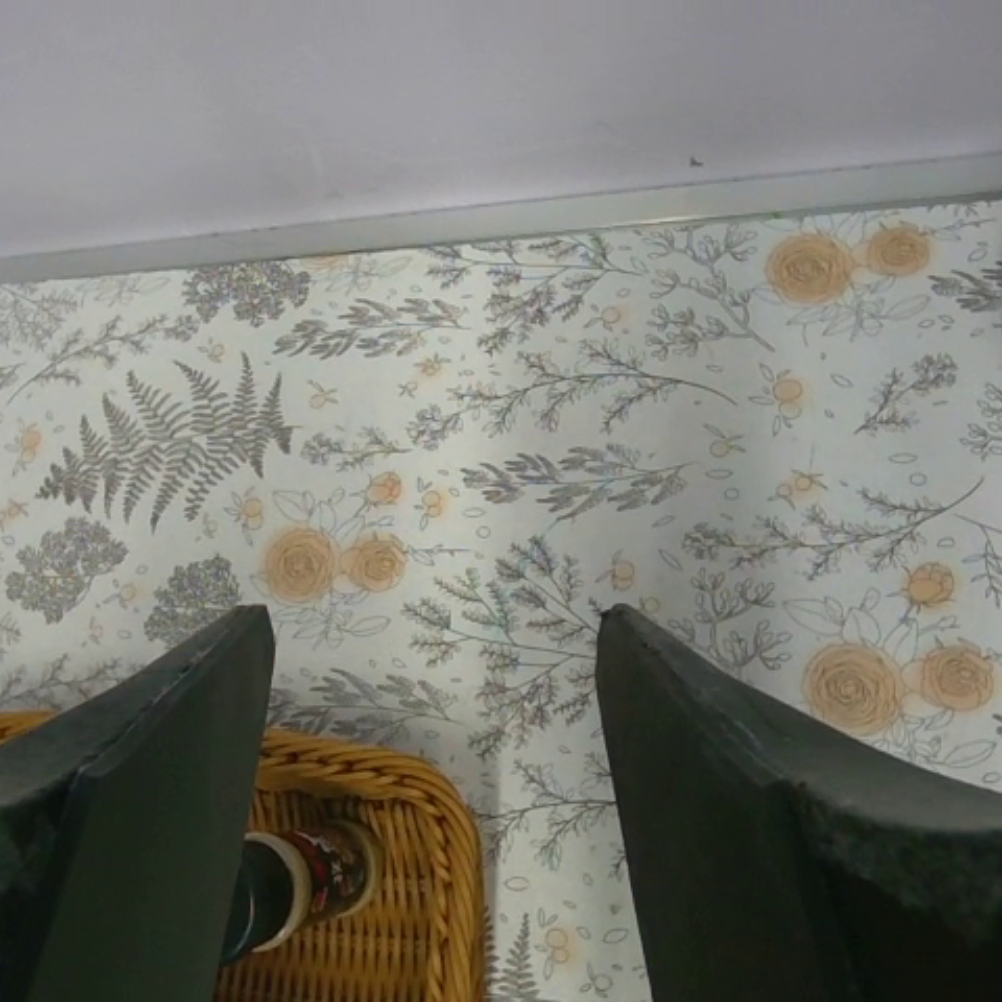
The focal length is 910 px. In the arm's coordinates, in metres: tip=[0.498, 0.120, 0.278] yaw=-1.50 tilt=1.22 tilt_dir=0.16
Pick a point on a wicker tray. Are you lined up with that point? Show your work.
Wicker tray: pixel (397, 950)
Spot straight below the gripper: (593, 750)
Error right in the image ≈ -0.087 m
Error up in the image ≈ -0.082 m
Image right, in the arm's axes = (cos(yaw), sin(yaw)) = (cos(-1.50), sin(-1.50)) = (0.071, -0.997)
Image up, in the arm's axes = (-sin(yaw), cos(yaw)) = (0.997, 0.071)
Move = error right × image right + error up × image up = -0.087 × (0.071, -0.997) + (-0.082) × (0.997, 0.071) = (-0.088, 0.081) m
Goal = tip + move = (0.498, 0.120) + (-0.088, 0.081) = (0.410, 0.201) m
Distance to move = √((-0.088)² + 0.081²) = 0.120 m
Lined up (within 0.02 m)? 0.120 ≥ 0.02, so no
